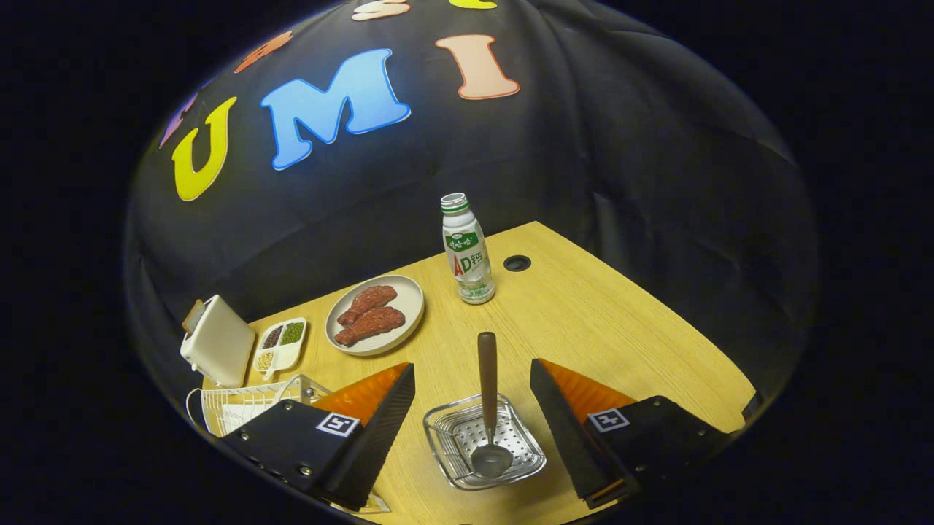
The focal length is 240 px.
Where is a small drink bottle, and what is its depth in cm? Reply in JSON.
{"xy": [467, 249], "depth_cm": 31.4}
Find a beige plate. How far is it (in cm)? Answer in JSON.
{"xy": [407, 302], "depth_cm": 40.6}
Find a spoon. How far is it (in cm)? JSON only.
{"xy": [488, 408], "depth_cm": 14.4}
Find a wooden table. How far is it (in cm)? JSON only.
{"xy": [620, 335], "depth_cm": 26.9}
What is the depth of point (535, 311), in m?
0.344
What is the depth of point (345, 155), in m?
0.407
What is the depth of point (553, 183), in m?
0.604
